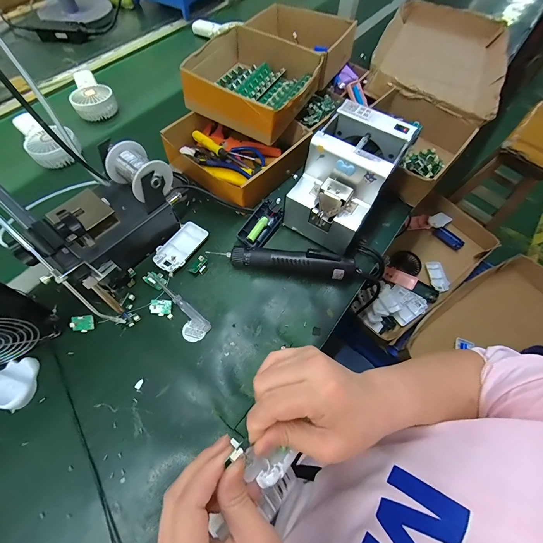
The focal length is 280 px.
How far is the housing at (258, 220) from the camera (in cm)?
48.5
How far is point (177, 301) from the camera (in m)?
0.420
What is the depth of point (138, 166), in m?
0.379
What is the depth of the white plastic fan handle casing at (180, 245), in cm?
46.7
